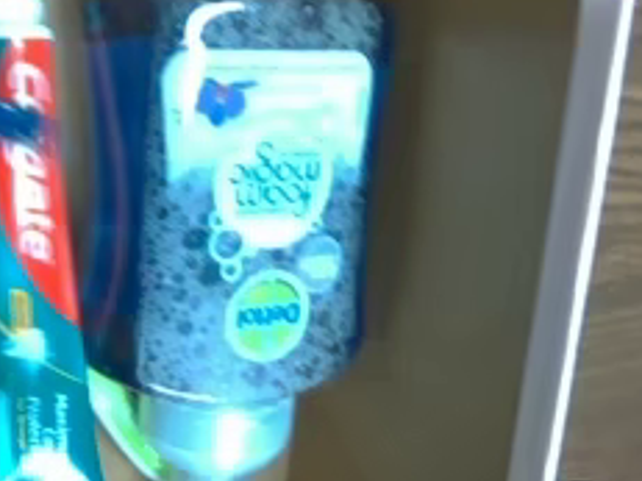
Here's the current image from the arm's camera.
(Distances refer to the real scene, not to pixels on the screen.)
[request] How far are the spot at pixel <257, 207> and the spot at pixel <109, 262> from each other? Round it.
[reply] roughly 4 cm
[request] I'd like to know which is nearer the camera: the spot at pixel <179, 237> or the spot at pixel <162, 468>.
[reply] That's the spot at pixel <179, 237>.
[request] Please determine how far apart the spot at pixel <529, 390> and the spot at pixel <179, 237> are. Round it.
[reply] Roughly 9 cm.
[request] Given the spot at pixel <440, 162> and the spot at pixel <607, 115>, return the one closer to the camera.
[reply] Looks like the spot at pixel <607, 115>.
[request] Tell me how far into the scene the spot at pixel <529, 390> sits, measured from the camera. Round it.
[reply] Looks like 22 cm.
